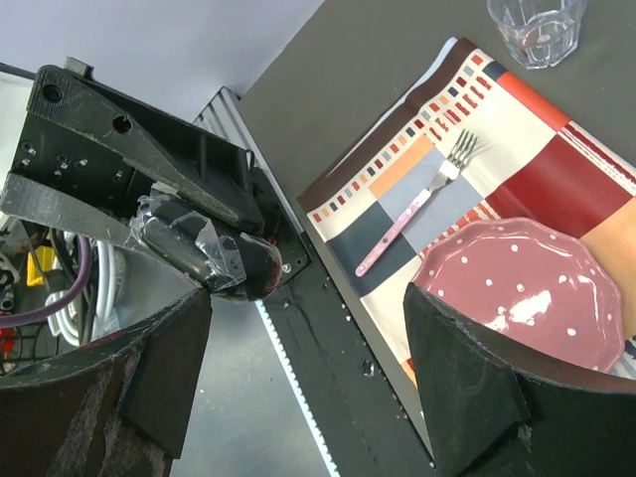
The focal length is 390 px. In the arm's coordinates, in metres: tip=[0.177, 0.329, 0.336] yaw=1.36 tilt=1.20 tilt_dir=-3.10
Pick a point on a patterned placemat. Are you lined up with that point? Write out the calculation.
Patterned placemat: at (538, 168)
Spot straight below the gripper: (477, 325)
Error right in the image ≈ 0.077 m
Error up in the image ≈ 0.158 m
Image right, in the arm's axes = (cos(yaw), sin(yaw)) = (cos(1.36), sin(1.36)) = (0.209, 0.978)
Image up, in the arm's axes = (-sin(yaw), cos(yaw)) = (-0.978, 0.209)
Move = error right × image right + error up × image up = 0.077 × (0.209, 0.978) + 0.158 × (-0.978, 0.209) = (-0.138, 0.108) m
Target = tip + move = (0.177, 0.329) + (-0.138, 0.108) = (0.039, 0.437) m
Length of the move = √((-0.138)² + 0.108²) = 0.175 m
Lined up (within 0.02 m)? 0.175 ≥ 0.02, so no
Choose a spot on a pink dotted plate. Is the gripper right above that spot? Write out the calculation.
Pink dotted plate: at (524, 278)
Spot straight below the gripper: (477, 325)
Error right in the image ≈ 0.050 m
Error up in the image ≈ 0.044 m
Image right, in the arm's axes = (cos(yaw), sin(yaw)) = (cos(1.36), sin(1.36)) = (0.209, 0.978)
Image up, in the arm's axes = (-sin(yaw), cos(yaw)) = (-0.978, 0.209)
Move = error right × image right + error up × image up = 0.050 × (0.209, 0.978) + 0.044 × (-0.978, 0.209) = (-0.033, 0.058) m
Target = tip + move = (0.177, 0.329) + (-0.033, 0.058) = (0.144, 0.387) m
Length of the move = √((-0.033)² + 0.058²) = 0.067 m
Lined up (within 0.02 m)? 0.067 ≥ 0.02, so no
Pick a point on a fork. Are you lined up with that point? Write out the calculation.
Fork: at (449, 171)
Spot straight below the gripper: (477, 325)
Error right in the image ≈ -0.013 m
Error up in the image ≈ 0.177 m
Image right, in the arm's axes = (cos(yaw), sin(yaw)) = (cos(1.36), sin(1.36)) = (0.209, 0.978)
Image up, in the arm's axes = (-sin(yaw), cos(yaw)) = (-0.978, 0.209)
Move = error right × image right + error up × image up = -0.013 × (0.209, 0.978) + 0.177 × (-0.978, 0.209) = (-0.176, 0.024) m
Target = tip + move = (0.177, 0.329) + (-0.176, 0.024) = (0.001, 0.353) m
Length of the move = √((-0.176)² + 0.024²) = 0.178 m
Lined up (within 0.02 m)? 0.178 ≥ 0.02, so no
